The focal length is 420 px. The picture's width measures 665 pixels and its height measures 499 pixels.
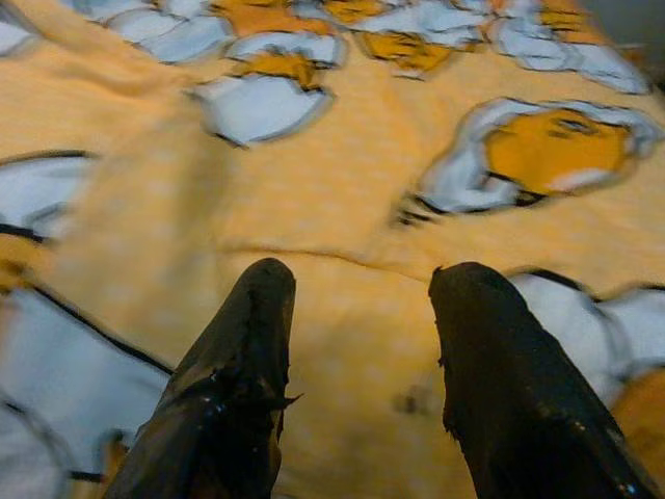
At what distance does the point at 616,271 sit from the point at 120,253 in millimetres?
313

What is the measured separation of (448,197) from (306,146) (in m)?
0.124

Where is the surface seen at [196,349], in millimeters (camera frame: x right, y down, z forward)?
(-23, 17, 71)

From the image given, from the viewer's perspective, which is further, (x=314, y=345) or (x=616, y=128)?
(x=616, y=128)

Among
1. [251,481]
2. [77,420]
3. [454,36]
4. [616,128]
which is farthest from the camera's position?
[454,36]

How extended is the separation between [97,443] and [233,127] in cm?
25.5

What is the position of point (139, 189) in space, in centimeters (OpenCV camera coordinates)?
(-12.0, -3.5, 26.3)

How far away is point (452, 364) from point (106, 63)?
42.1cm

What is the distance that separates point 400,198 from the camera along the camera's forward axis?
314 millimetres

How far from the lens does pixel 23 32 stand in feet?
1.272

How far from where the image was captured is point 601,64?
1.635 feet

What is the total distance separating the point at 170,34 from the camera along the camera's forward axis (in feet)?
1.655

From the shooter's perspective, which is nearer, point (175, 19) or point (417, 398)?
point (417, 398)

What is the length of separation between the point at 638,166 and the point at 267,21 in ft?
1.492

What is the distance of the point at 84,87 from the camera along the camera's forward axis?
0.355m

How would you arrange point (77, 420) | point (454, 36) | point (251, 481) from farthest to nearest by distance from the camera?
1. point (454, 36)
2. point (77, 420)
3. point (251, 481)

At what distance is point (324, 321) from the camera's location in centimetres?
26.2

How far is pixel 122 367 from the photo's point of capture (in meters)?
0.240

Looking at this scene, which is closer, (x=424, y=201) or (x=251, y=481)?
(x=251, y=481)

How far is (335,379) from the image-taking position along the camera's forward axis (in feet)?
0.864

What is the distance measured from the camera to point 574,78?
18.19 inches

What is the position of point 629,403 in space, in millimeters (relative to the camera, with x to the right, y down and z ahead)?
(173, 91, 244)

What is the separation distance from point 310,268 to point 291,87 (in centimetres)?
22.6
